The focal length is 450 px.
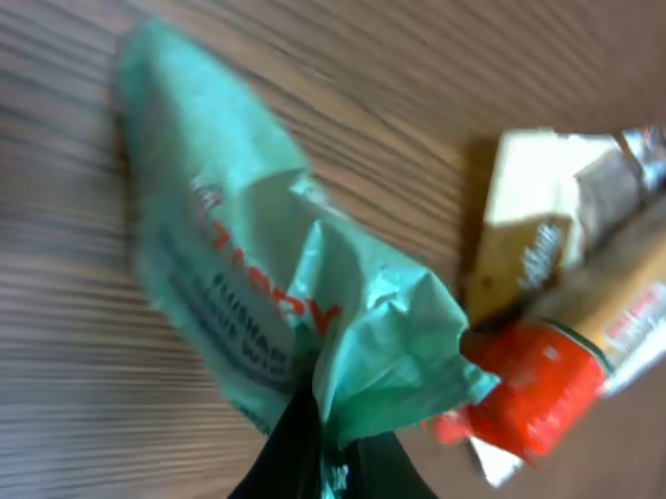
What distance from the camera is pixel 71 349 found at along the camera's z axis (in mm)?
136

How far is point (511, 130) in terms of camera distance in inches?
9.99

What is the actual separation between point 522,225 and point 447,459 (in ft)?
0.498

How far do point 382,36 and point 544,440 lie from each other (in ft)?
0.609

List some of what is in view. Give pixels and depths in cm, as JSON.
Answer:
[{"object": "green packet", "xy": [240, 264], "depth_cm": 10.0}]

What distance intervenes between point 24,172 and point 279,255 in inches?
3.10

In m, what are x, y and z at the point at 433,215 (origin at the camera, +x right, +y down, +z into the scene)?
(0.051, -0.017, 0.227)

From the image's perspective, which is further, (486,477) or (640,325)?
(486,477)

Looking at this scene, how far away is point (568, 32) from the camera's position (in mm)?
270

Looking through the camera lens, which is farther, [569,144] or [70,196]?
[569,144]

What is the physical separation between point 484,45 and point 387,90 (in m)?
0.071

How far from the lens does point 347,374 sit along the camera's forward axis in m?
0.083

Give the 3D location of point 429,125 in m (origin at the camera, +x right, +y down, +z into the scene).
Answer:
(0.046, -0.059, 0.212)

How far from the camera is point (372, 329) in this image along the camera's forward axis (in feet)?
0.276

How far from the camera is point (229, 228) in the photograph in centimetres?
10.4

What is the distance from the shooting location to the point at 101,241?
5.33 inches

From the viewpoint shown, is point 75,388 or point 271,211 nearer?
point 271,211

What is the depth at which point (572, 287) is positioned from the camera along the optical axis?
9.30 inches
